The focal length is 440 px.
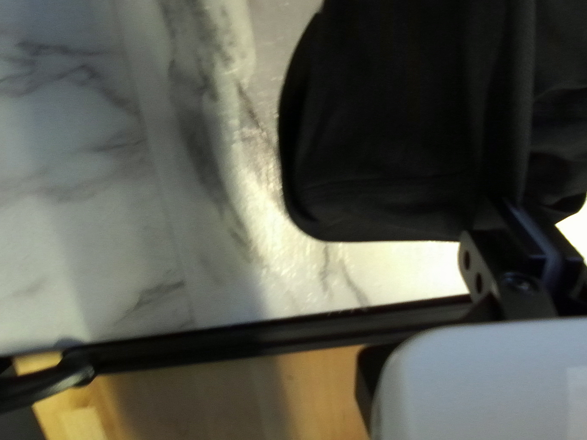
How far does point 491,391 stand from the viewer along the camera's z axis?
0.210 feet

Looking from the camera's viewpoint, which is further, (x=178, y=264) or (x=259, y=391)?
(x=259, y=391)

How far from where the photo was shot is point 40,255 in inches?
12.43

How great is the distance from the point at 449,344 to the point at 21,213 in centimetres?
31.3

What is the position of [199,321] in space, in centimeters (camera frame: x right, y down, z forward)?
(-6.9, 7.5, 32.8)

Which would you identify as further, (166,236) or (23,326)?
(23,326)

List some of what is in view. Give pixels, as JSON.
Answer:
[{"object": "t-shirt", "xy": [402, 122]}]

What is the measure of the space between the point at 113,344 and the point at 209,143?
0.17 m

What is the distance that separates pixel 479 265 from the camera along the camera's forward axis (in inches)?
4.98

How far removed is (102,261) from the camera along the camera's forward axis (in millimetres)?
316

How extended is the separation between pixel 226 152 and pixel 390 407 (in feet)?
0.79

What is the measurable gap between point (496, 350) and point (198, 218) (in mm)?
253

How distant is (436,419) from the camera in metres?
0.06

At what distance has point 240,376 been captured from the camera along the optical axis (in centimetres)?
35.4

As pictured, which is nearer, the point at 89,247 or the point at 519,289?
the point at 519,289

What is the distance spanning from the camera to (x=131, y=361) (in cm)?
32.9

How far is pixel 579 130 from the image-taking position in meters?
0.23

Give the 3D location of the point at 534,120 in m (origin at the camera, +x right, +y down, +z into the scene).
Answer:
(0.130, -0.054, 0.231)
